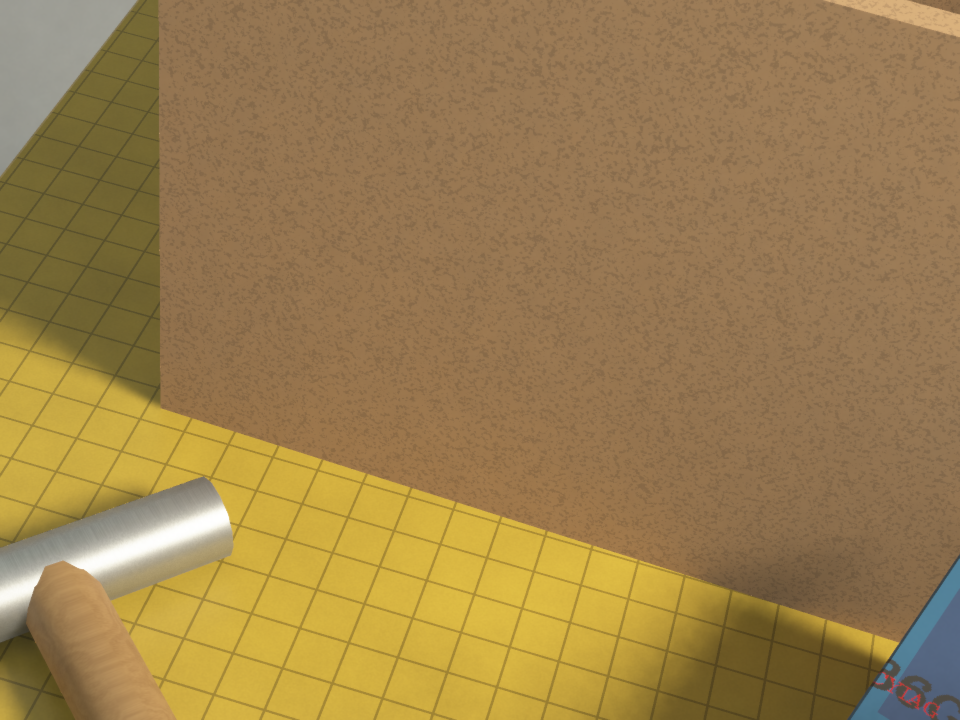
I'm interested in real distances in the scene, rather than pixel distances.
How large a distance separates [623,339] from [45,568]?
7.24 inches

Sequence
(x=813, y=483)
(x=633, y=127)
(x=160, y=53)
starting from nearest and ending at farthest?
(x=633, y=127), (x=160, y=53), (x=813, y=483)

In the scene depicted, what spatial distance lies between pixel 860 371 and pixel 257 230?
18.5 cm

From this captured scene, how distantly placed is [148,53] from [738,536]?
0.346 metres

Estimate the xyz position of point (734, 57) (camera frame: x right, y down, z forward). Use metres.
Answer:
(0.065, -0.077, 0.446)

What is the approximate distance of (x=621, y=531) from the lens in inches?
22.63

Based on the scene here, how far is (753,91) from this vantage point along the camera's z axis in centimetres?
45.0

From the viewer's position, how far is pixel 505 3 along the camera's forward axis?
455 millimetres

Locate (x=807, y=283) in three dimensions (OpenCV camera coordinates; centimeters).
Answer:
(9.1, -2.1, 48.6)

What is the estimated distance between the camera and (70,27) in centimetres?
190.7

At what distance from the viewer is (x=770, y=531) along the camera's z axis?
0.554 metres

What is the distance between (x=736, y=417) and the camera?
1.728 feet

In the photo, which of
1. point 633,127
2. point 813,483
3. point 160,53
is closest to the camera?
point 633,127

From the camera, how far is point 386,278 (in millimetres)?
532

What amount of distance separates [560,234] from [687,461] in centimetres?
9.1

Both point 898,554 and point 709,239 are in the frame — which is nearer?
point 709,239

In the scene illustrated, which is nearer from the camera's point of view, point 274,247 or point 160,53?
point 160,53

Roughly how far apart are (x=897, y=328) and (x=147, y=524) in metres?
0.230

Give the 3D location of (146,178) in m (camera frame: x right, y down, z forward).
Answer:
(-0.131, -0.071, 0.688)

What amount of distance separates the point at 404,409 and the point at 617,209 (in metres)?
0.116

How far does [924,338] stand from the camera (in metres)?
0.486

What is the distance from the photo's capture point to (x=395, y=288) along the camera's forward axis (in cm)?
53.3
